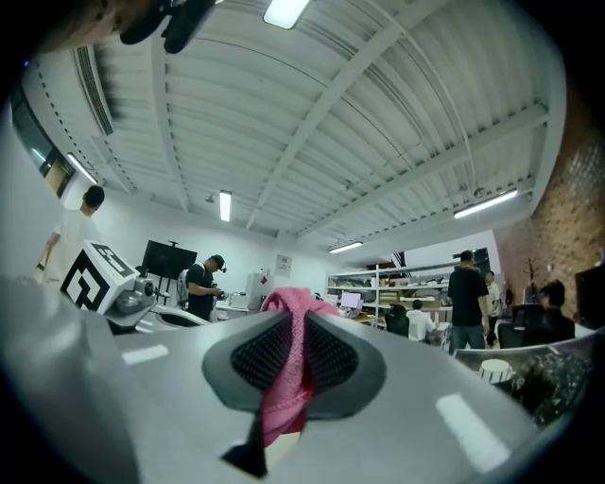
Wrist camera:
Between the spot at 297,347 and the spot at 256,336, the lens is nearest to the spot at 256,336.
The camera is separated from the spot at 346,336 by 6.6 cm.
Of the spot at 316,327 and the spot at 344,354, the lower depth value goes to the spot at 344,354.
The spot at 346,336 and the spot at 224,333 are 6.6 cm apart.
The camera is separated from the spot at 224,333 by 6.1 cm.
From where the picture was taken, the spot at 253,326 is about 7.2 cm away.
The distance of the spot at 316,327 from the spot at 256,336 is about 4.2 cm.
